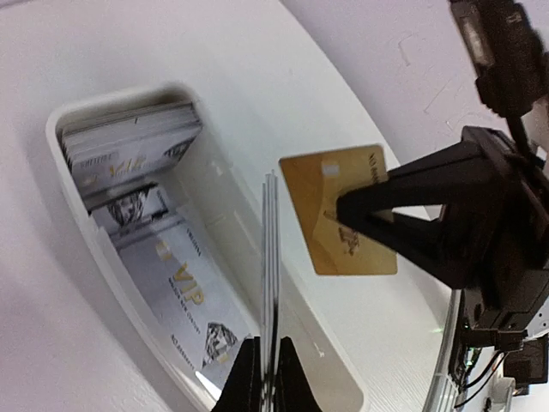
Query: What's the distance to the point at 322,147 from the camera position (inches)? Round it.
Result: 14 in
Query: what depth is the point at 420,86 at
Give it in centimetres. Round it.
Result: 44 cm
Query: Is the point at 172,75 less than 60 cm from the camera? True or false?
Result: true
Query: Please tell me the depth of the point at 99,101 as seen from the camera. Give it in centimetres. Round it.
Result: 14 cm
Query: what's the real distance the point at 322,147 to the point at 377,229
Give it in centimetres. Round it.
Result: 23 cm
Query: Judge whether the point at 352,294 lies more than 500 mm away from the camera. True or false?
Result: false
